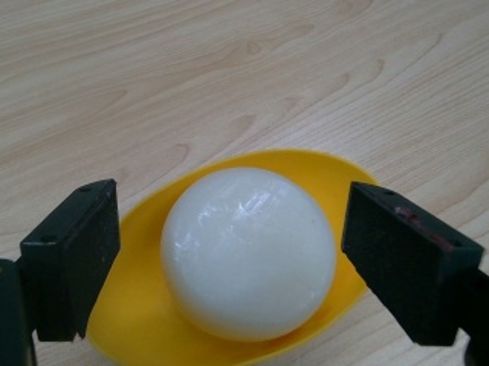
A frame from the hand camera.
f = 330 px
how far is the shallow yellow bowl at pixel (141, 331) from the white ball at pixel (249, 253) in real life
I need it in millimeters. Number only.
Answer:
53
width of the white ball at pixel (249, 253) (millimeters)? Number only.
Answer:
61
Compute the depth of the white ball at pixel (249, 253) in camera coordinates. I need it in millimeters. Number only.
Answer:
115
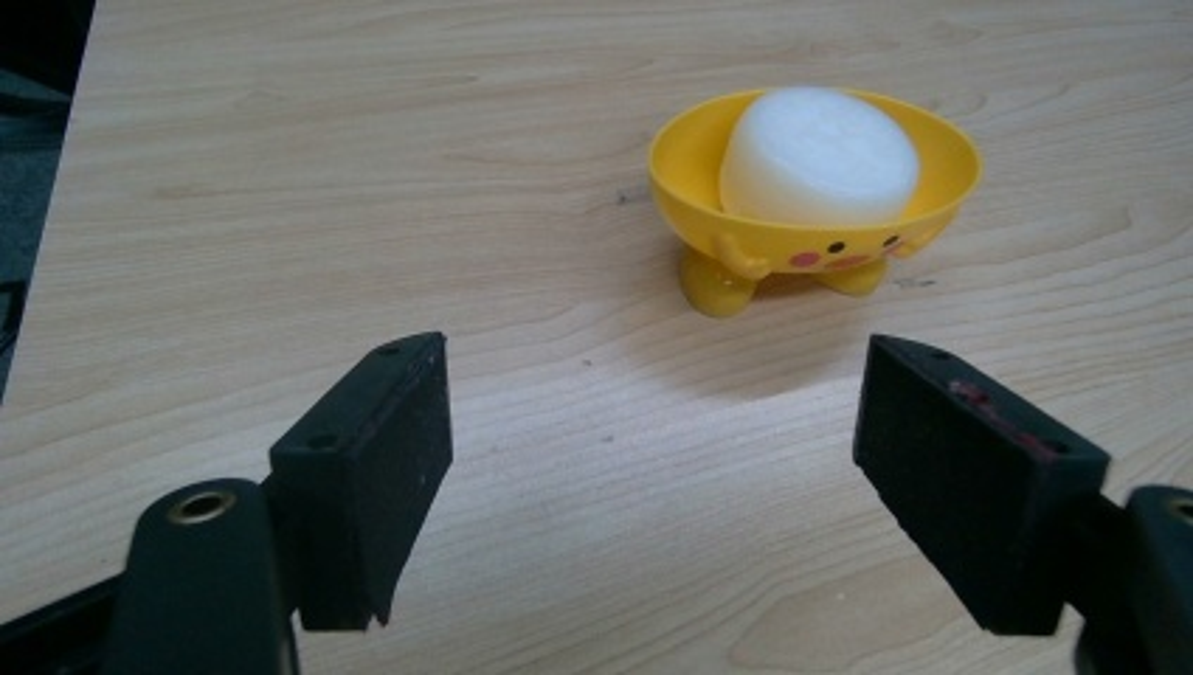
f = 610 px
how far is the shallow yellow bowl at pixel (744, 248) from the white ball at pixel (823, 161) in real life
I need it in millimeters. Number only.
Answer:
39
Compute the depth of the white ball at pixel (823, 161) in camera coordinates. I need it in millimeters. Number only.
Answer:
201
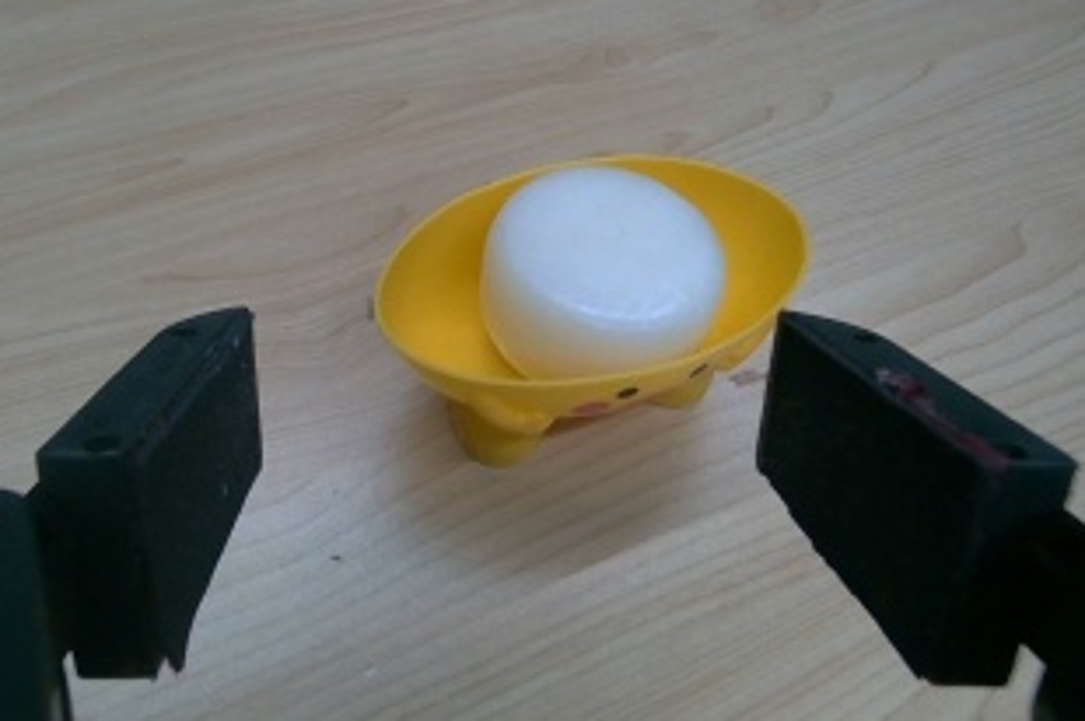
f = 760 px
how far is the white ball at pixel (603, 260) from the shallow yellow bowl at pixel (428, 313) in real life
I need it in millimeters. Number only.
Answer:
52
Compute the depth of the white ball at pixel (603, 260) in camera coordinates. I need it in millimeters. Number only.
Answer:
198
